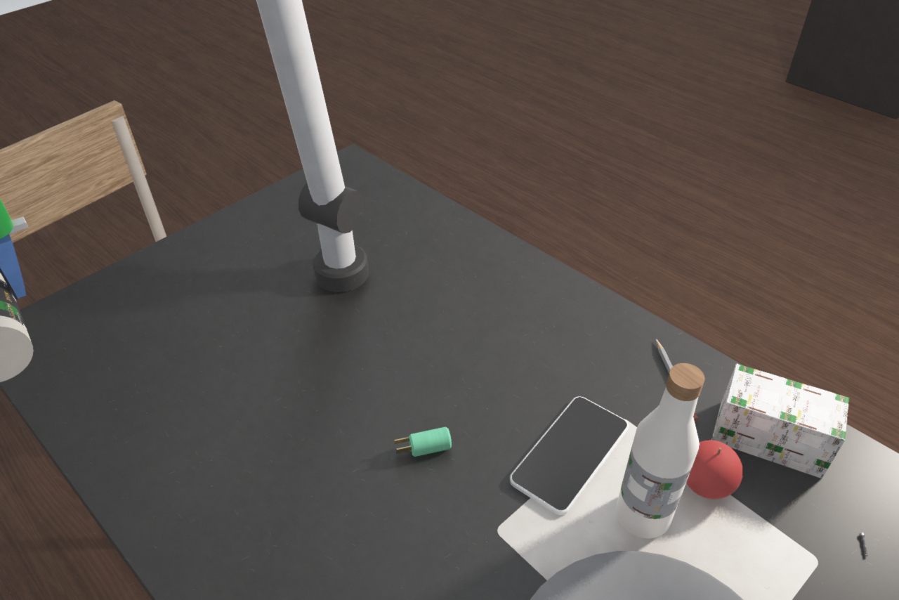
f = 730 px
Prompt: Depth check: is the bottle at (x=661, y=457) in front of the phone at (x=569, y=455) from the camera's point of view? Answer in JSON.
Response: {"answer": true}

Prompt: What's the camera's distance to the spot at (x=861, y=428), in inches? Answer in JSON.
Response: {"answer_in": 76.1}

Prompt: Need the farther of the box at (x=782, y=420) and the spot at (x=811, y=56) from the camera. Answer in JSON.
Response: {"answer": "spot at (x=811, y=56)"}

